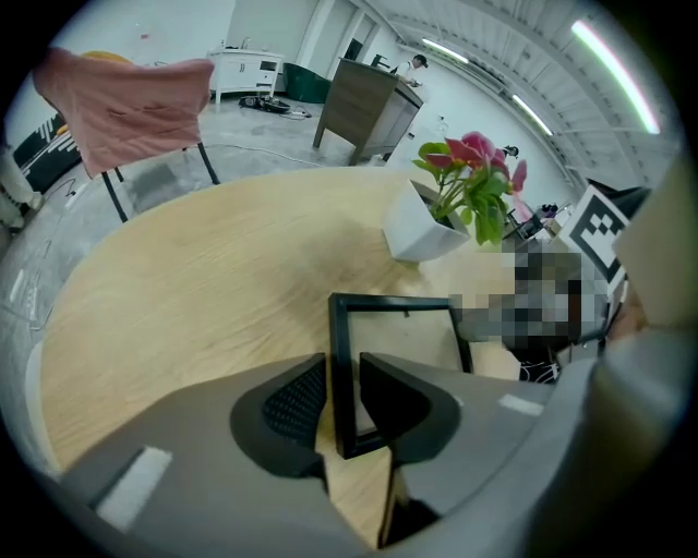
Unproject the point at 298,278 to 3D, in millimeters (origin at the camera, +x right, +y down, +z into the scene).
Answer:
(-39, 2, 133)

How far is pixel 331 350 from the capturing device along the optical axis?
0.114 metres

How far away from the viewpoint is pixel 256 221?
14.1 centimetres

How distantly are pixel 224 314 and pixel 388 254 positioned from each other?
0.170 meters

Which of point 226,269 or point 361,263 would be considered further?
point 361,263

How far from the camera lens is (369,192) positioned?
0.237 metres

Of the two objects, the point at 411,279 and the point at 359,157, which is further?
the point at 359,157

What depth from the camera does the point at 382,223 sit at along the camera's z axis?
20.9cm

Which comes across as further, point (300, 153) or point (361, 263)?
point (300, 153)

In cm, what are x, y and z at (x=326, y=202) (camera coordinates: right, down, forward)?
(-2.3, -9.0, 18.9)

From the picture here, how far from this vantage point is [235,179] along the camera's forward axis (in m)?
0.742

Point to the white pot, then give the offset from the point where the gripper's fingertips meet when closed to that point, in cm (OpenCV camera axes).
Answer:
(417,231), offset (6.0, -9.6, 3.6)

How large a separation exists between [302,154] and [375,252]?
4.466 ft

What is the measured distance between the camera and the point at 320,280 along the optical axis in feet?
0.458

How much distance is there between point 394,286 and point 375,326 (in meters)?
0.055

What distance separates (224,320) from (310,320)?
0.062 metres

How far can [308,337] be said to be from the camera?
11.4 centimetres

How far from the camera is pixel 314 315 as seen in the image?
124mm
